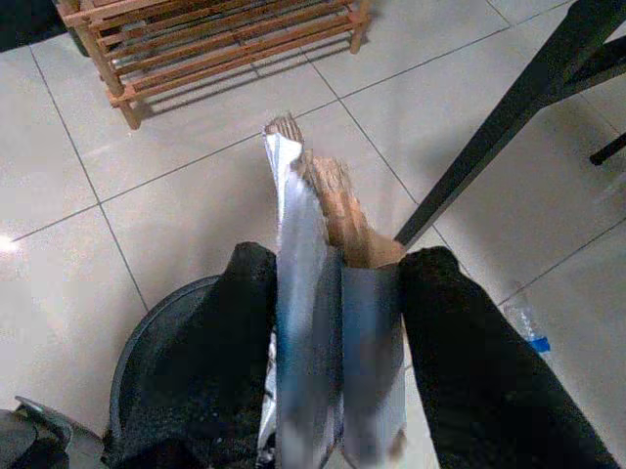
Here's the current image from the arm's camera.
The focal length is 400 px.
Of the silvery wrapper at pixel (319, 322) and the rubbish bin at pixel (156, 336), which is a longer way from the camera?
the rubbish bin
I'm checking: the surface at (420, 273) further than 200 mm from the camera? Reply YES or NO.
NO
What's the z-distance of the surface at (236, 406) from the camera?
around 62 mm
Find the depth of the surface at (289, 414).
around 78 mm
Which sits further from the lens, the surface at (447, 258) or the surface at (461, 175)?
the surface at (461, 175)
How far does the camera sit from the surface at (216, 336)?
around 67 mm
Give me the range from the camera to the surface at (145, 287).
around 670 mm
